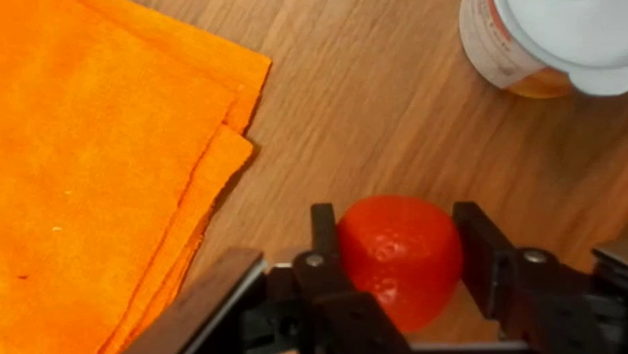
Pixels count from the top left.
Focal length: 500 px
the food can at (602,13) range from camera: 6 inches.
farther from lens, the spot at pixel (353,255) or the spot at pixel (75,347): The spot at pixel (75,347).
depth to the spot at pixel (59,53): 8 inches.
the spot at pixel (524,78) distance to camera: 7 inches.
